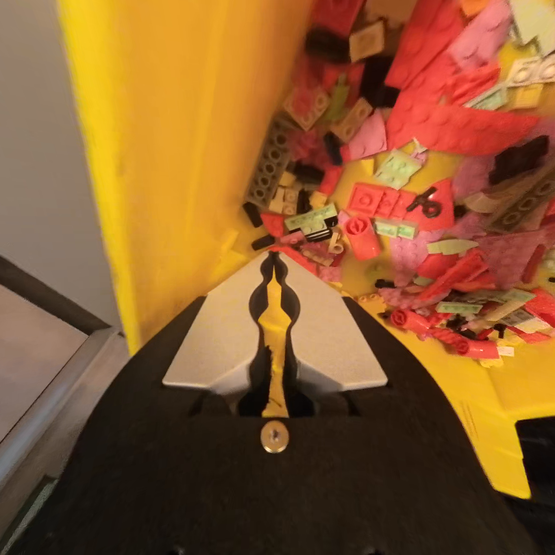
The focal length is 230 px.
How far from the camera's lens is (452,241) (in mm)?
134

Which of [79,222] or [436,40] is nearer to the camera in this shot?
[436,40]

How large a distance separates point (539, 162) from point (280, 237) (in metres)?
0.130

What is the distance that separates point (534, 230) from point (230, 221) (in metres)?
0.167

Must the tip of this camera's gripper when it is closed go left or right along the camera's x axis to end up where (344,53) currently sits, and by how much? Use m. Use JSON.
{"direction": "right", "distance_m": 0.026}

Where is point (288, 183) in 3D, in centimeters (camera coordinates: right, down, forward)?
(0.6, -5.3, 13.1)

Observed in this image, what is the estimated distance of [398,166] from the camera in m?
0.116

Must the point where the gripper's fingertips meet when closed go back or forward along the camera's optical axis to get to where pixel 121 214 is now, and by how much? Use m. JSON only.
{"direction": "back", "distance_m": 0.106}

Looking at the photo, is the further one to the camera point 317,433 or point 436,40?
point 436,40

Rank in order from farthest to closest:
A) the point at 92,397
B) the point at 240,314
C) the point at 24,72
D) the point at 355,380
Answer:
the point at 92,397
the point at 24,72
the point at 240,314
the point at 355,380

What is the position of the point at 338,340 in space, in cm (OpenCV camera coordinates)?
(2.0, 2.1, 7.7)

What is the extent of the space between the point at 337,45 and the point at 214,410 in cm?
13.2

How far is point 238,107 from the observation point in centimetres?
7.1

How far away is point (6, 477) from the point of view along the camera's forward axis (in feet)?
4.624

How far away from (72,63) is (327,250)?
0.145m

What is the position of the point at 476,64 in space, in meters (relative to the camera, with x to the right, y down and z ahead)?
(0.074, -0.079, 0.087)

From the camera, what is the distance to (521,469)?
171 millimetres

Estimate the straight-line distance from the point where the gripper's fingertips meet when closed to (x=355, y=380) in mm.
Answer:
100

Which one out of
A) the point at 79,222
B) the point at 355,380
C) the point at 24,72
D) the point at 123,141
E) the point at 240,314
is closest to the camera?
the point at 123,141

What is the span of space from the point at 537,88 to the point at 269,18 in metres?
0.107

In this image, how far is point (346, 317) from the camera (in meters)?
0.086

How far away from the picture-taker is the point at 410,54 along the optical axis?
8.7 cm

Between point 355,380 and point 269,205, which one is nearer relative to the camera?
point 355,380

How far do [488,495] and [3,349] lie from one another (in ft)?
8.658

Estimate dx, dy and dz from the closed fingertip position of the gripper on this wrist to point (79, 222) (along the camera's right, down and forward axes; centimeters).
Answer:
(-16.6, -3.1, 4.3)

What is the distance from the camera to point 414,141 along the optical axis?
0.108 m

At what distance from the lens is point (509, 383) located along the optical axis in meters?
0.199
